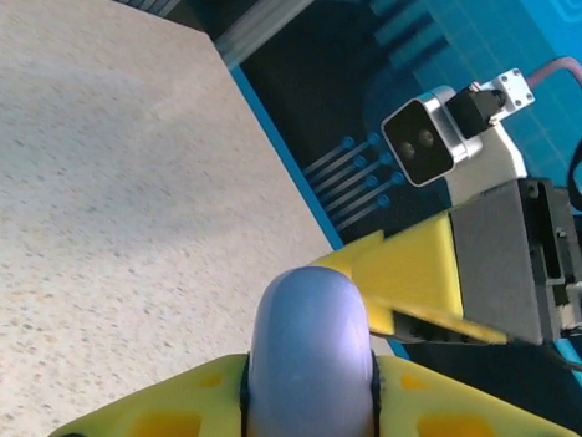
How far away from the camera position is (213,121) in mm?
656

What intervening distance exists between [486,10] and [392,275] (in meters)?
0.643

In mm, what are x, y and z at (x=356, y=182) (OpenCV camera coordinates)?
(107, -59, 791)

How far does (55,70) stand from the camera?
463mm

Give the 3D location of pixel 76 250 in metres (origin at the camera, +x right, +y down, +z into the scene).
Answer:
(-0.165, 0.025, 0.377)

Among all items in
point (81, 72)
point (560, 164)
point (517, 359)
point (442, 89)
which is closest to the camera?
point (442, 89)

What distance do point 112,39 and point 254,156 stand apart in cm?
23.9

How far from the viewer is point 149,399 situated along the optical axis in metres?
0.076

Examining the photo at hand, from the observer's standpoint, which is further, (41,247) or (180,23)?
(180,23)

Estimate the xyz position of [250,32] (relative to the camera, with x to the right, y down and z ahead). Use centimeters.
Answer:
(-6.8, -31.4, 81.4)

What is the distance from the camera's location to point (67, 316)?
0.343 meters

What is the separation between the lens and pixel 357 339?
0.257 feet

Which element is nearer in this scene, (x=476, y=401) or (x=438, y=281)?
(x=476, y=401)

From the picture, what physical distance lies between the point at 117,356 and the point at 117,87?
0.989 ft

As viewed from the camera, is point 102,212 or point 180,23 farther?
point 180,23

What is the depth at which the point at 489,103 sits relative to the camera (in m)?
0.232

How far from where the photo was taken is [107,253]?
39.9 centimetres

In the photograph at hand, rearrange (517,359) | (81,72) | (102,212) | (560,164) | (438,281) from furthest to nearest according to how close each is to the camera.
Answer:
1. (517,359)
2. (560,164)
3. (81,72)
4. (102,212)
5. (438,281)

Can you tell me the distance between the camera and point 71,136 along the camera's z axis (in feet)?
1.424

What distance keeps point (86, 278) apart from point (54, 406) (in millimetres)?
98

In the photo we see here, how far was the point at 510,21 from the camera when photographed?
66.2 centimetres

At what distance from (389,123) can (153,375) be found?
0.848ft
